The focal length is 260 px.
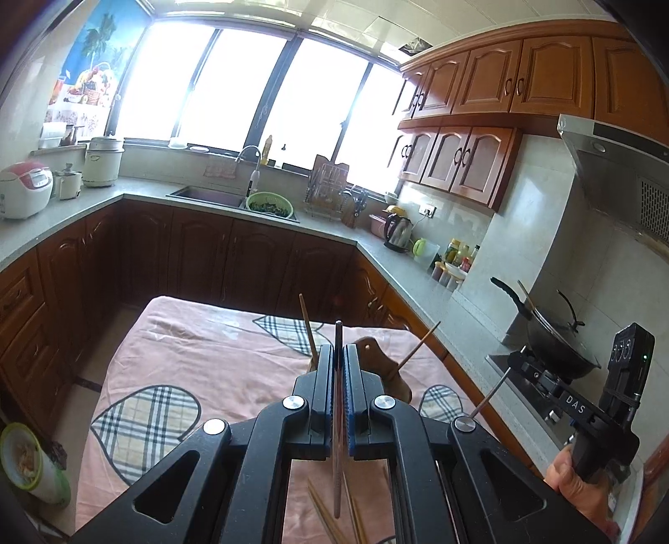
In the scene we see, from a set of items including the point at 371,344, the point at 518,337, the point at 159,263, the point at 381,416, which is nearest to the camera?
the point at 381,416

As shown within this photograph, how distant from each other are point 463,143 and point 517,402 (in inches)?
50.49

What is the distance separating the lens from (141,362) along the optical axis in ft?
1.219

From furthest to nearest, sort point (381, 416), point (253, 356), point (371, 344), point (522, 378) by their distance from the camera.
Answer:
1. point (522, 378)
2. point (253, 356)
3. point (371, 344)
4. point (381, 416)

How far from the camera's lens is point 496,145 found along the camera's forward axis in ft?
3.174

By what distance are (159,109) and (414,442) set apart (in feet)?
7.309

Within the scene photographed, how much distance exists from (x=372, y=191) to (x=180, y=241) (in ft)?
5.094

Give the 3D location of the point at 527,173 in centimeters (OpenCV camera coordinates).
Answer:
(83.6, -50.6, 85.8)

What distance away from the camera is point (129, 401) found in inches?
11.58

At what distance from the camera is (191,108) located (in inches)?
54.08

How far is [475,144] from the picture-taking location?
1.092m

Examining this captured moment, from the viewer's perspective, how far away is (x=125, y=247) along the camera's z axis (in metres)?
1.119

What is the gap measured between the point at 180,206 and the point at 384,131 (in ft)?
5.411

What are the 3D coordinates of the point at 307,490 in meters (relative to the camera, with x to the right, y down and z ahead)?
(-0.039, 0.277, 0.292)

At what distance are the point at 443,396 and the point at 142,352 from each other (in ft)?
2.168

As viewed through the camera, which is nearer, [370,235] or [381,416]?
[381,416]

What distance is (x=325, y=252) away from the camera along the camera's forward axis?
150.4cm

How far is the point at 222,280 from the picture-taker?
139.0 centimetres

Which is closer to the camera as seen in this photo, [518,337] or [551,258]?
[551,258]

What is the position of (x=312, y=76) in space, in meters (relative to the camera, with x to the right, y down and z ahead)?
(-0.166, -1.591, 1.525)

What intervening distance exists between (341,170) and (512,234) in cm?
124.4

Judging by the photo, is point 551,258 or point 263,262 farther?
point 263,262

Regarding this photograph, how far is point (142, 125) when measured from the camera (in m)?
1.284
